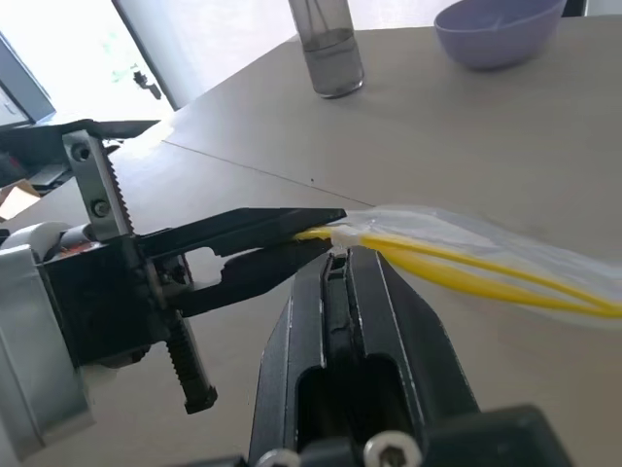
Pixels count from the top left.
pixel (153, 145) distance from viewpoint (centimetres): 59.9
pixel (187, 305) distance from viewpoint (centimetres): 14.1
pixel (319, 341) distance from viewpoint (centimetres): 6.5
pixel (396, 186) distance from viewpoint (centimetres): 34.4
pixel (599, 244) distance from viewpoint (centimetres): 23.6
